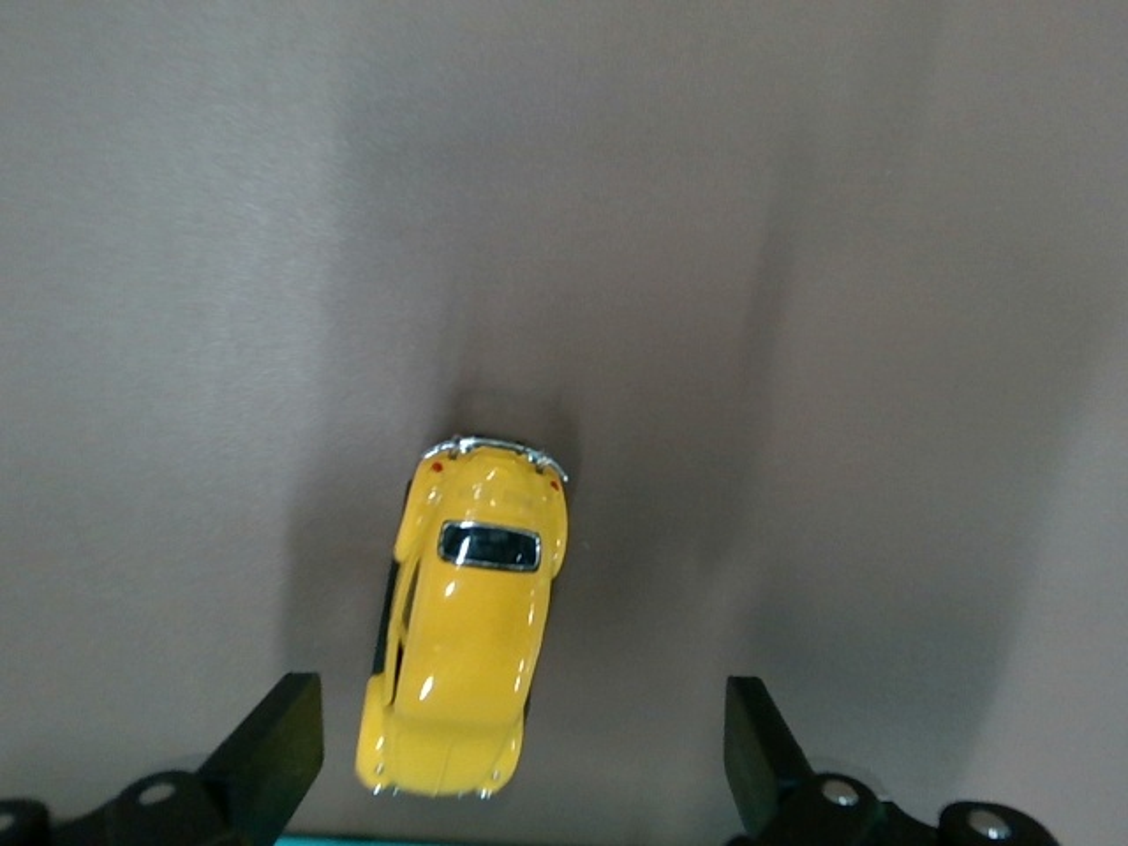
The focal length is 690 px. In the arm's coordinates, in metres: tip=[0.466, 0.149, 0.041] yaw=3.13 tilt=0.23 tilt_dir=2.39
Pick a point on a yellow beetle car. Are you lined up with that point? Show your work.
Yellow beetle car: pixel (483, 529)
Spot straight below the gripper: (526, 688)
Error right in the image ≈ -0.007 m
Error up in the image ≈ 0.041 m
Image right, in the arm's axes = (cos(yaw), sin(yaw)) = (cos(3.13), sin(3.13)) = (-1.000, 0.012)
Image up, in the arm's axes = (-sin(yaw), cos(yaw)) = (-0.012, -1.000)
Move = error right · image right + error up · image up = -0.007 · (-1.000, 0.012) + 0.041 · (-0.012, -1.000) = (0.007, -0.041) m
New position = tip + move = (0.466, 0.149) + (0.007, -0.041) = (0.473, 0.108) m
Distance to move = √(0.007² + (-0.041)²) = 0.042 m
Lined up (within 0.02 m)? 0.042 ≥ 0.02, so no
